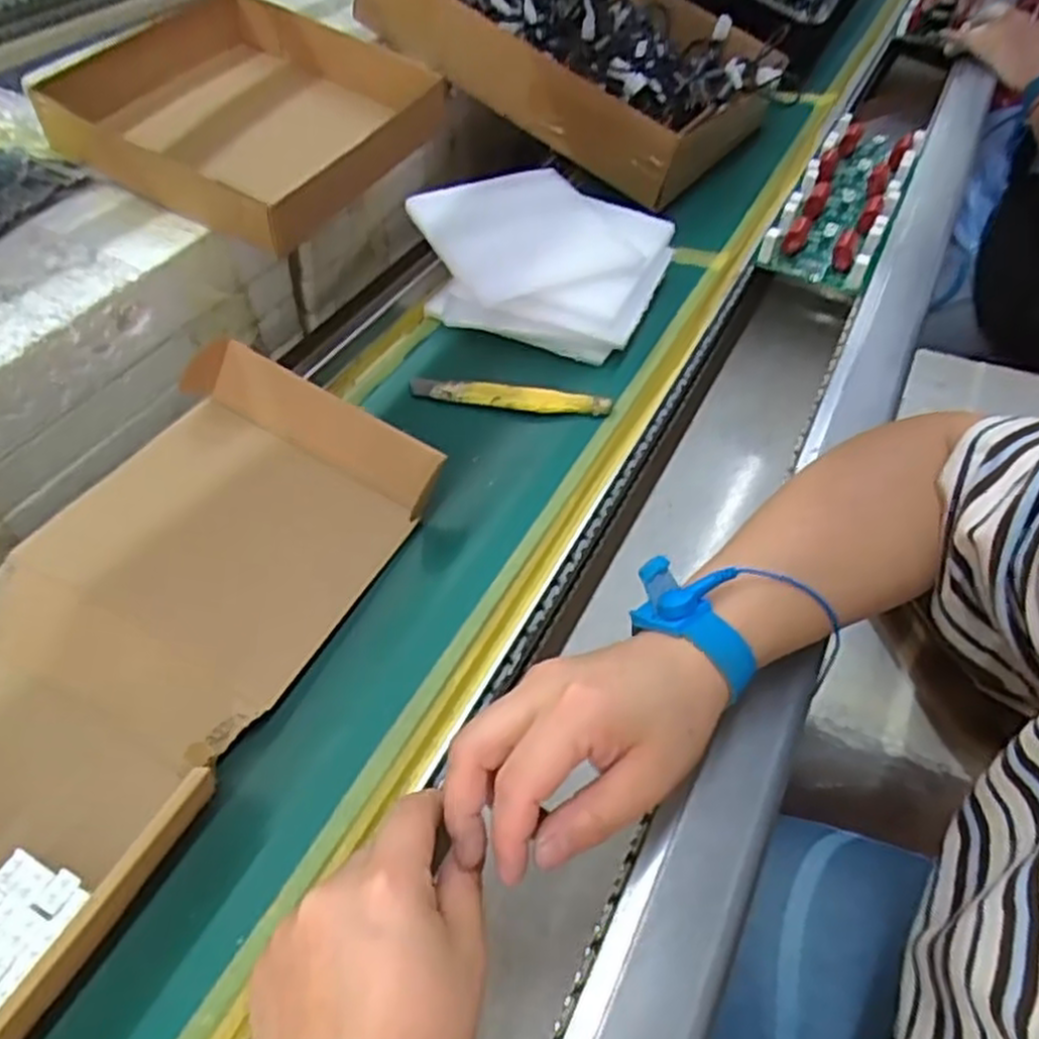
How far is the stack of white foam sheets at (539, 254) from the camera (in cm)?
57.8
